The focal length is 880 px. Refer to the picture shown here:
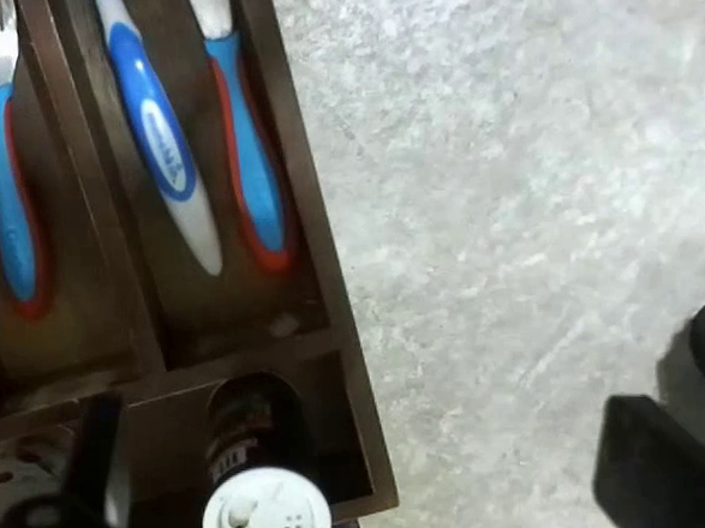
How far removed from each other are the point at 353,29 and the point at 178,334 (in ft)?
2.37

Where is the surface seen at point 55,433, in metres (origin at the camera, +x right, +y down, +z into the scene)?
(-0.114, 0.066, 0.324)

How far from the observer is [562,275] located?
107.2 centimetres

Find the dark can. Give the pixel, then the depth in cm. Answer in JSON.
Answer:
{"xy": [266, 493], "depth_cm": 27.0}

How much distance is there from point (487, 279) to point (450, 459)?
22.8 centimetres

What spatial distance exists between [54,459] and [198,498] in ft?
0.21

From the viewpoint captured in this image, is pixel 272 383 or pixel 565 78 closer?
pixel 272 383

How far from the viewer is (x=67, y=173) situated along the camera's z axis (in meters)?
0.31

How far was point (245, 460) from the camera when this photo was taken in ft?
0.91

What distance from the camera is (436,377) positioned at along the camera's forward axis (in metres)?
1.08

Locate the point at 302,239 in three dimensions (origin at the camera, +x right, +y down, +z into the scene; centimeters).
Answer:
(-1.9, -0.9, 32.8)

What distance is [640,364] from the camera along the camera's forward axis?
43.57 inches

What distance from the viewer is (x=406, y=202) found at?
1036 millimetres

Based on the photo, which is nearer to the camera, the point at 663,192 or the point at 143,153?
the point at 143,153

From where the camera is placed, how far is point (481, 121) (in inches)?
40.58

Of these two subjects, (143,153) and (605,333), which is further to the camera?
(605,333)

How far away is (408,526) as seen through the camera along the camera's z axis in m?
1.12

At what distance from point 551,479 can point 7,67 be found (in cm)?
96.9
